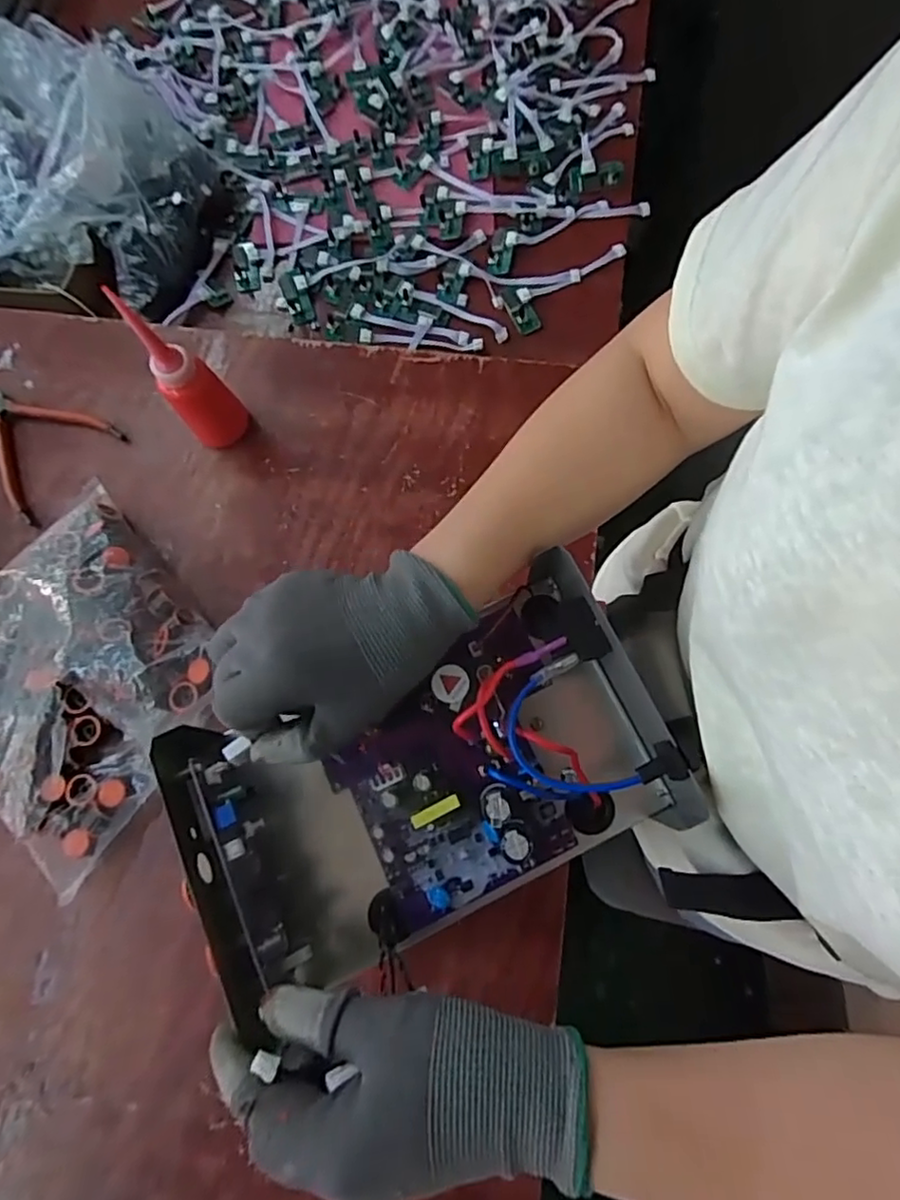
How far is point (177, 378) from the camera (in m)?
0.47
